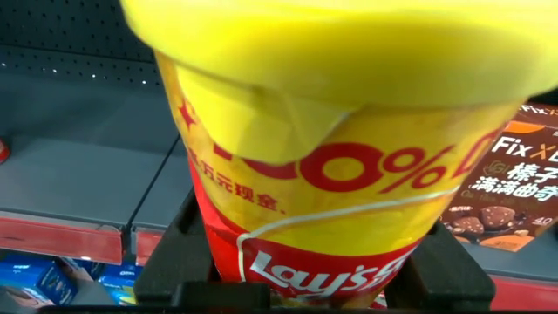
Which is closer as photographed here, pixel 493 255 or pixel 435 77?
pixel 435 77

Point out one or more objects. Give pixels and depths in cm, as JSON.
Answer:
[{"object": "yellow-lidded chip can", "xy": [350, 157], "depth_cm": 4.4}, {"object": "shelf", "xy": [78, 166], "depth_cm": 35.4}]

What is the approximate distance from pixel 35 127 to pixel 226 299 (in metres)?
0.481

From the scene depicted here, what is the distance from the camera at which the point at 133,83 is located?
1.567 ft

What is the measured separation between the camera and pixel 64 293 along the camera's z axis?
57.6 centimetres

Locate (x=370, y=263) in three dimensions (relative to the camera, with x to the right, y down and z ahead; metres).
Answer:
(0.020, 0.025, 0.064)

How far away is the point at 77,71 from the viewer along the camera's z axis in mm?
478

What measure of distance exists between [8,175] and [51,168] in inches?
1.78

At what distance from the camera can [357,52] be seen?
3.5cm

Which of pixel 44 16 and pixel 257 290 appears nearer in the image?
pixel 257 290

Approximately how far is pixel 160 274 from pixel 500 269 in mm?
355

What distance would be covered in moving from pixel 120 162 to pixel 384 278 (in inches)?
14.62

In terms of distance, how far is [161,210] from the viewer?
313 mm

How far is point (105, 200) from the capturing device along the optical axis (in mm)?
320

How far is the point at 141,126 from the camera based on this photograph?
16.24 inches

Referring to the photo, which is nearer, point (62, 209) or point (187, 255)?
point (187, 255)

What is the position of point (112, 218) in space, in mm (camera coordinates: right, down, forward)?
(-182, 69, 304)

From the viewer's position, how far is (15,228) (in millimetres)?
303
